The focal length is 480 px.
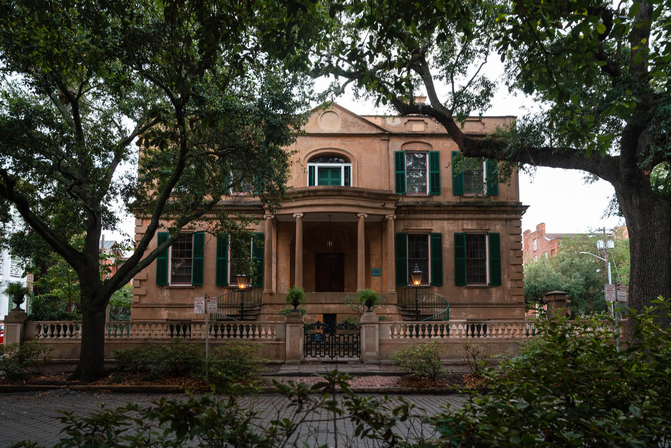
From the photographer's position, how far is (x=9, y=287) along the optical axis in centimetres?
1505

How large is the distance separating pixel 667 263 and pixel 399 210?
11234 mm

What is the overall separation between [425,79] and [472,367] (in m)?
8.91

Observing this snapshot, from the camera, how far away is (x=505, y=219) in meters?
22.0

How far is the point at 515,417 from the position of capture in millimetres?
2596

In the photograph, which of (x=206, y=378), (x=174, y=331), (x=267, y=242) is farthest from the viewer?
(x=267, y=242)

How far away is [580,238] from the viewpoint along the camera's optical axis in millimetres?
45469

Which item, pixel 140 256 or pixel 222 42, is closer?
pixel 222 42

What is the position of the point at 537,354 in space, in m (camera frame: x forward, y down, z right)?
(3.94, 1.06, 1.64)

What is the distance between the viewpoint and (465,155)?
15930 millimetres

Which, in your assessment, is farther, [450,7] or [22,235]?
[22,235]

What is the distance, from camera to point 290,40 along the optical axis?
6.46 metres

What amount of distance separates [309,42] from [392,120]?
53.3 ft

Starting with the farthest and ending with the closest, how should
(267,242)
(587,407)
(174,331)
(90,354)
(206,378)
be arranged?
(267,242) → (174,331) → (90,354) → (206,378) → (587,407)

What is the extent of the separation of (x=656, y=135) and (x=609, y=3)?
147 inches

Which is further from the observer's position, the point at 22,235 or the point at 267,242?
the point at 267,242

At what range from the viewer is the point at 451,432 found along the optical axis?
8.39 ft

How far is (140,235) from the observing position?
21438 mm

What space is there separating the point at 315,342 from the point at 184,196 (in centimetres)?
574

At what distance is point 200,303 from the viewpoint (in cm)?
1179

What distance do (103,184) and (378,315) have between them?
34.9 ft

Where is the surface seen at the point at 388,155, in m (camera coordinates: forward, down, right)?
(22.28, -3.17, 2.45)

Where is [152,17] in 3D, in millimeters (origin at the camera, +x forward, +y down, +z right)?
(10516, -4488, -3977)
